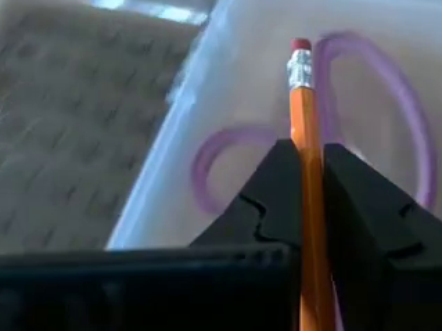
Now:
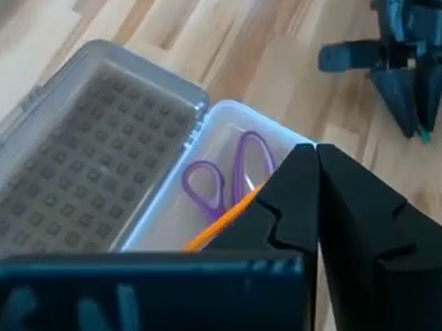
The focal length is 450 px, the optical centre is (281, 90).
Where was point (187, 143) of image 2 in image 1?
[198, 97]
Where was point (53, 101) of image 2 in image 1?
out of view
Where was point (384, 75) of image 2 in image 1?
out of view
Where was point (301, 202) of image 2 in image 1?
on the gripper
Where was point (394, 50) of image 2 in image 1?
out of view
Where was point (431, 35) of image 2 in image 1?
out of view
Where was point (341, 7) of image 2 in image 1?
out of view
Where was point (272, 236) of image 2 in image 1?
on the gripper
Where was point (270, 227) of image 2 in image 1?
on the gripper
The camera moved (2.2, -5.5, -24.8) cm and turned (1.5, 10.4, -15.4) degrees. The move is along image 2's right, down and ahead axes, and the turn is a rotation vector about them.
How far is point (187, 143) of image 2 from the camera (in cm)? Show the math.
Match in image 1: (198, 97)
Lens distortion: small
With the camera's turn undone = (198, 97) rotated by (-1.5, -10.4, 15.4) degrees = (110, 75)
Shift in x = 110 - 187 = -77 px
Pixels from centre = 110 - 281 = -171 px
Depth = (focal length × move right - pixels from centre × move ahead) / shift = (450 × 2.2 - (-171) × (-24.8)) / (-77) = (990 - 4240.8) / (-77) = -3250.8 / (-77) = 42.2 cm
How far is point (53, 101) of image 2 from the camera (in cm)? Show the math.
Match in image 1: out of view, so can't triangulate
Estimated depth ≈ 41.6 cm
